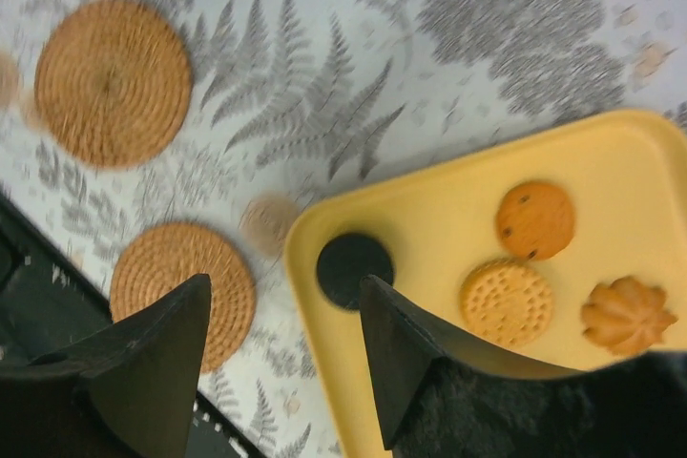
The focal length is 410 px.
Would you be wrong to say the round brown biscuit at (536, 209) is in neither the centre nor the right of the picture? Answer: yes
After a horizontal flip of this frame, like a selfie preview, where would the round brown biscuit appear: left or right? Answer: left
